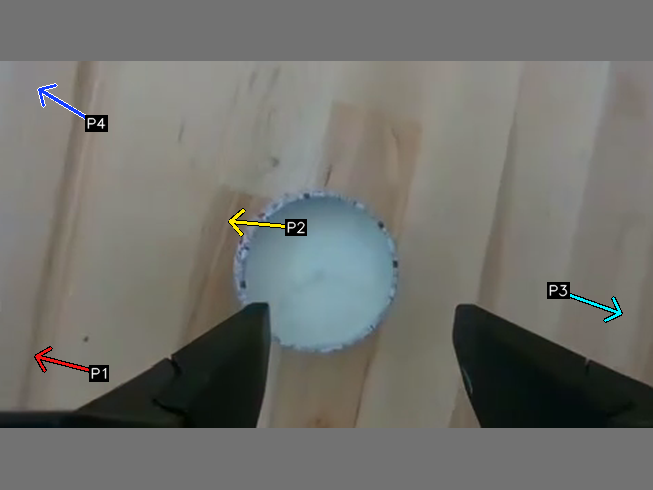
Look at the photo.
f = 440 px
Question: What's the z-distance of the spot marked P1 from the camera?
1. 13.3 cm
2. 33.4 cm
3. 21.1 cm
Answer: 3.

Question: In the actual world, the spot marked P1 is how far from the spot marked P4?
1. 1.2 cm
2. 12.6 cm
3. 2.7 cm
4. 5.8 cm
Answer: 2.

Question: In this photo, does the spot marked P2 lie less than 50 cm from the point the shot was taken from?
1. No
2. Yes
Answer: 2.

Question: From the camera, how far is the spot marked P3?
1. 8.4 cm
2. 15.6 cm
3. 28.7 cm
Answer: 3.

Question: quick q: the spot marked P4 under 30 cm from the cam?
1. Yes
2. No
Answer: 1.

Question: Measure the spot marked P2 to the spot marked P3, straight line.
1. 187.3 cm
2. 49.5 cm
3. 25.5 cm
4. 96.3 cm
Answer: 3.

